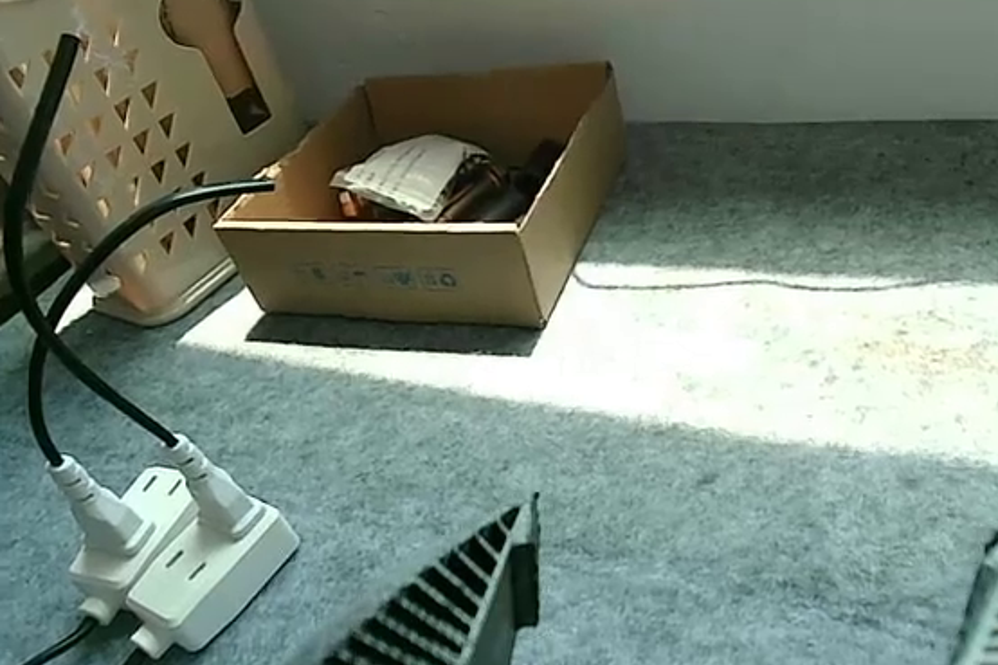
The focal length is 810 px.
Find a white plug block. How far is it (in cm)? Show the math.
Pixel: (206, 575)
Endpoints: (171, 545), (242, 609)
Apparent span = sqrt((242 - 171)^2 + (609 - 545)^2) = 96 px
Real span: about 3.2 cm
Distance from the camera = focal length * real span / apparent span = 810 * 3.2 / 96 = 27.0 cm
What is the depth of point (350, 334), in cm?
36.7
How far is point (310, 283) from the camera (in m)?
0.365
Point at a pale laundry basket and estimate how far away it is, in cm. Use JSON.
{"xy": [154, 121], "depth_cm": 36.7}
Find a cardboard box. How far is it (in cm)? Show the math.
Pixel: (307, 260)
Endpoints: (254, 195), (604, 195)
Apparent span = 604 - 254 = 350 px
Real span: about 16.4 cm
Distance from the camera = focal length * real span / apparent span = 810 * 16.4 / 350 = 38.0 cm
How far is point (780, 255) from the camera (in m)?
0.353
